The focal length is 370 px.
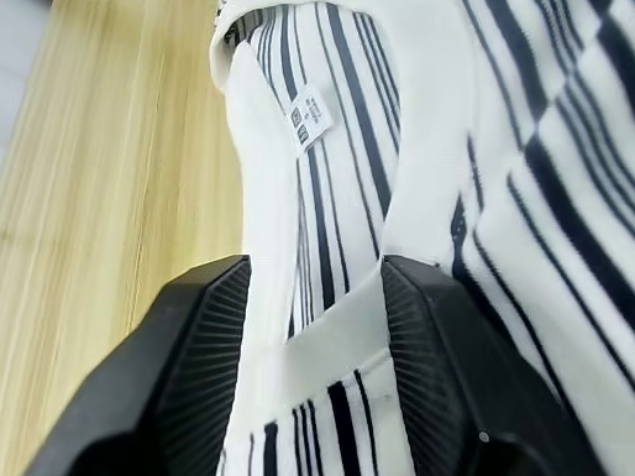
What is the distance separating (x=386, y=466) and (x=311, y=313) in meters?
0.044

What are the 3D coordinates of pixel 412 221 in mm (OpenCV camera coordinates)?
(25, -4, 98)

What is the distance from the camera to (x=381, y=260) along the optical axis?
0.326 feet

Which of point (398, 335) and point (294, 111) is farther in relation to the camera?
point (294, 111)

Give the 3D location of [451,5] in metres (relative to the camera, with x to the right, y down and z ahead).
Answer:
(0.040, -0.070, 0.114)

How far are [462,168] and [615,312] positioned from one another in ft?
0.143

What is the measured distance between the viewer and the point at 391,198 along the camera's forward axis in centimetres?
10.5

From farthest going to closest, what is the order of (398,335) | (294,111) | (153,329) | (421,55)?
(294,111)
(421,55)
(398,335)
(153,329)

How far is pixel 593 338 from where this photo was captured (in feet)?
0.209

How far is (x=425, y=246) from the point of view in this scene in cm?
9.3

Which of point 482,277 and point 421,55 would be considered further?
point 421,55

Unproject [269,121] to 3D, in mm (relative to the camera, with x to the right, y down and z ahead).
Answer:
(-19, -46, 149)

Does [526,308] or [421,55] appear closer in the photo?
[526,308]

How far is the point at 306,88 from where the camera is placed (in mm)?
139

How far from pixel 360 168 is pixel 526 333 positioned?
0.217ft

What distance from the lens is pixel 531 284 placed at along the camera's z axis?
72 millimetres

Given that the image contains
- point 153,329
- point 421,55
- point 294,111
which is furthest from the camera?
point 294,111

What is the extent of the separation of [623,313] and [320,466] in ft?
0.259

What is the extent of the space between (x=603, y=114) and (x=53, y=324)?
301 mm

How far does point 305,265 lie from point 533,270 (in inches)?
2.65

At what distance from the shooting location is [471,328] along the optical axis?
6.4 cm

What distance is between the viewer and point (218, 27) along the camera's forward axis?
0.185 metres

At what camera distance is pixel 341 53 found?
131 millimetres
